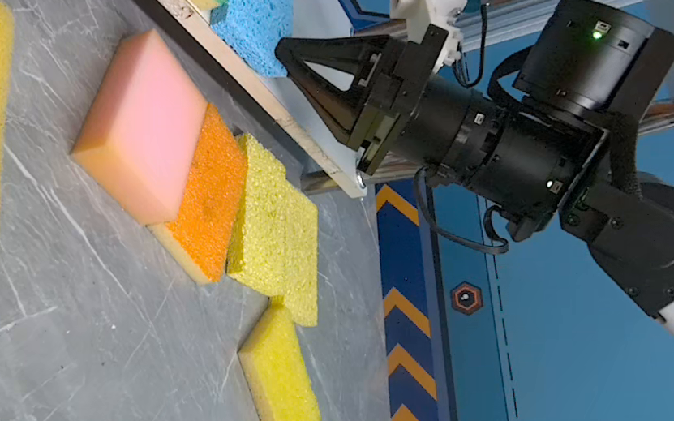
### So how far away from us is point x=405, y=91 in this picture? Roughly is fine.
350 mm

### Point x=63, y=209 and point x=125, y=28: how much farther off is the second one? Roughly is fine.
73 mm

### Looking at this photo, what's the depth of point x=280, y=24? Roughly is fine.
408 mm

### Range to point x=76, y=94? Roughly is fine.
303 mm

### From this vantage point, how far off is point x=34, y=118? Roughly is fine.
271 mm

